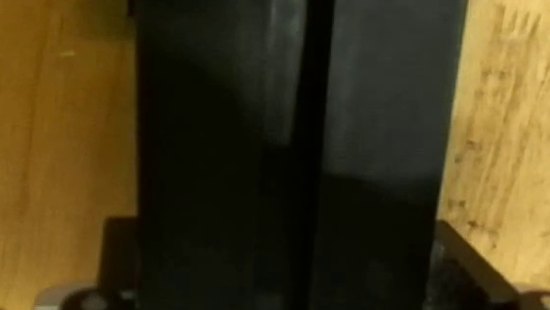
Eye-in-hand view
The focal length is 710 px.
> Next, the distance between the held bar seen at [270, 126] and the point at [6, 59].
7.1 centimetres
> What's the as-the-crow-flies distance from the point at [466, 57] to the point at [409, 146]?
6.0 centimetres
> Kindly provide the distance between the point at [414, 81] and the point at [253, 38].
3.2 centimetres
> Give me the range from the camera to the point at [6, 59].
16.7 centimetres
> Along the viewing direction, how far away is the held bar seen at [270, 126]?
14.3 centimetres
